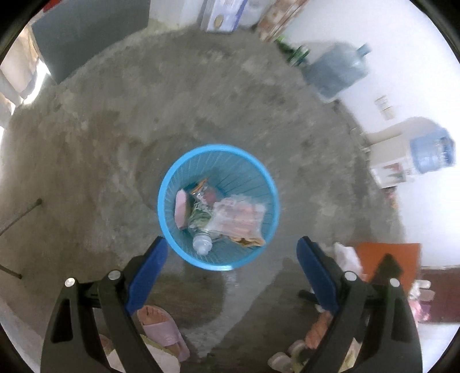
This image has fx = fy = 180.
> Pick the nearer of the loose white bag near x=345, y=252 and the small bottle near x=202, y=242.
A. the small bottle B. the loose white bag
A. the small bottle
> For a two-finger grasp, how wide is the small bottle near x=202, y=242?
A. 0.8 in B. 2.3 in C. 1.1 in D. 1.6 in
D. 1.6 in
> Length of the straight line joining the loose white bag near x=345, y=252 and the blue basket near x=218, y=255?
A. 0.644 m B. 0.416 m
A. 0.644 m
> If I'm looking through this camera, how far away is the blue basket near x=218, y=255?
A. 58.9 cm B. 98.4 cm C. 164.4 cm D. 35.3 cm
D. 35.3 cm
